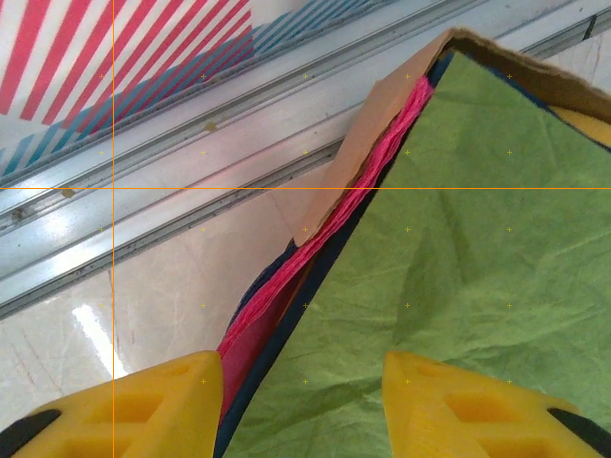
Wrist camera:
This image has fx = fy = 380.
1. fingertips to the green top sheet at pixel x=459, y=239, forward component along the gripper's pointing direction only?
Approximately 0.013 m
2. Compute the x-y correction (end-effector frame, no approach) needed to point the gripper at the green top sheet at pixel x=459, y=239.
Right by 0.038 m and up by 0.030 m
